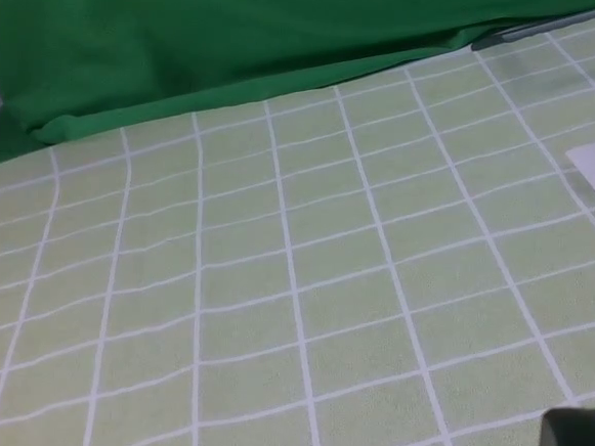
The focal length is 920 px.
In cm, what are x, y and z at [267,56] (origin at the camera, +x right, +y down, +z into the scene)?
(-2.0, -11.4, 63.6)

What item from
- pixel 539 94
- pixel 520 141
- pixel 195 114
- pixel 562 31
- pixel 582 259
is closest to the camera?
pixel 582 259

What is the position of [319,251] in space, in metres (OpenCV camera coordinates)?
(0.011, 0.014, 0.459)

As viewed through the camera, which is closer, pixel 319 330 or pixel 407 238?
pixel 319 330

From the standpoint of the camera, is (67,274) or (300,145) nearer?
(67,274)

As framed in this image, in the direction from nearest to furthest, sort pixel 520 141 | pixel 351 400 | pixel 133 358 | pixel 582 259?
pixel 351 400 → pixel 582 259 → pixel 133 358 → pixel 520 141

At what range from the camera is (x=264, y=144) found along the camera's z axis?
1.891ft

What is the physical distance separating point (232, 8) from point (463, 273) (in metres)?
0.29

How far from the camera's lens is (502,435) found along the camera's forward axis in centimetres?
32.1

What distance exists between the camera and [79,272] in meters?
0.51

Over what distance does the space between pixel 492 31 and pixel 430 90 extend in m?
0.08

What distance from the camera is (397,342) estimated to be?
0.38m

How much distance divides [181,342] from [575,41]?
1.052 ft

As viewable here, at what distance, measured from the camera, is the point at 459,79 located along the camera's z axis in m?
0.58

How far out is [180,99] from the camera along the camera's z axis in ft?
2.14

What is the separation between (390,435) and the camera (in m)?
0.34

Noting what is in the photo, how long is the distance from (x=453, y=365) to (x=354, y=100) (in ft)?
0.89

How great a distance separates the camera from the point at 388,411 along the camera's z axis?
0.35 meters

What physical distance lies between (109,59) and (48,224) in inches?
5.45

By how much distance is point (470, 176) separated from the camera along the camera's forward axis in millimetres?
478

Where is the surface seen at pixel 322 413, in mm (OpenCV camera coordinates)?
(10, 74, 358)

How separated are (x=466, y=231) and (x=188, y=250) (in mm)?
150

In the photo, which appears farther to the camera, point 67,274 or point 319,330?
point 67,274
